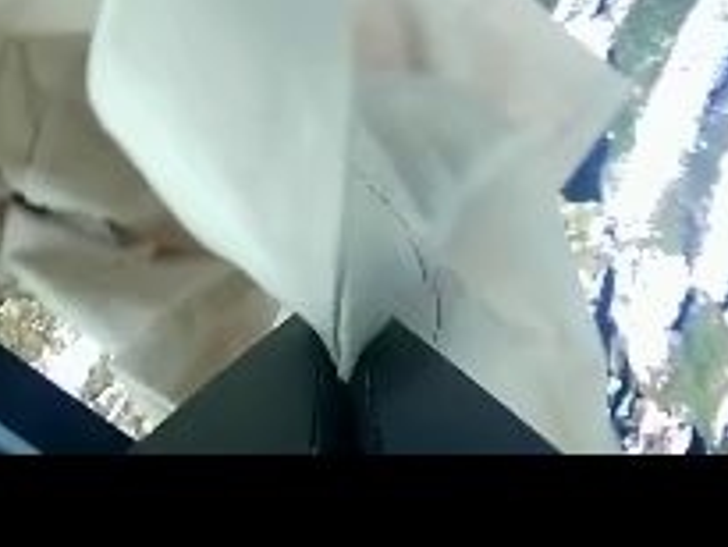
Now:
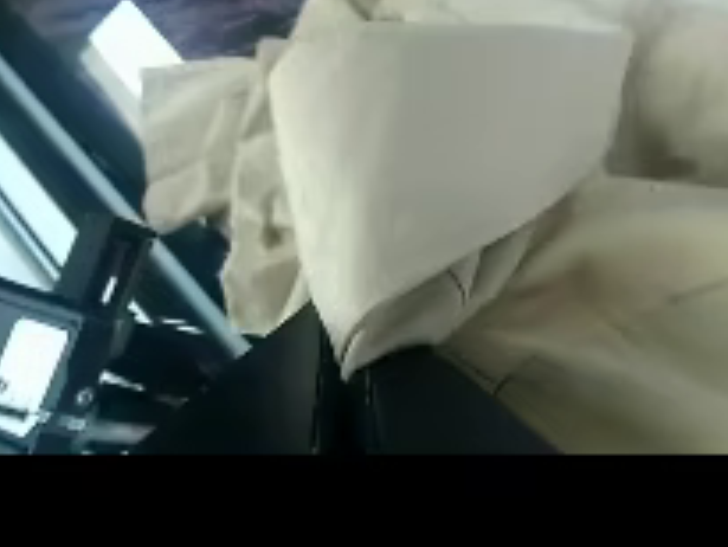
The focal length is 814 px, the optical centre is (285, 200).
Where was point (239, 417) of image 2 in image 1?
on the gripper
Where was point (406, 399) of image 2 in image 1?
on the gripper
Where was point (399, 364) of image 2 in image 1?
on the gripper
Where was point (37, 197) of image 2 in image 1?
out of view
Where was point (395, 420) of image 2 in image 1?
on the gripper
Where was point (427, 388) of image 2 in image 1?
on the gripper
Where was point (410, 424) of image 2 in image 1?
on the gripper
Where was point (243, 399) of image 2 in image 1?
on the gripper
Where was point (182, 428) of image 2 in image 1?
on the gripper
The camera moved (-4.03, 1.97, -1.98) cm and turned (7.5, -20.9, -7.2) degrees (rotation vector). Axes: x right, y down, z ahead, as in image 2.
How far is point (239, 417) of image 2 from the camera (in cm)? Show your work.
In image 1: it moves with the camera, so can't triangulate
Estimated depth ≈ 11.2 cm
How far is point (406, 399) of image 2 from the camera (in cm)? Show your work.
In image 1: it moves with the camera, so can't triangulate
Estimated depth ≈ 12.1 cm
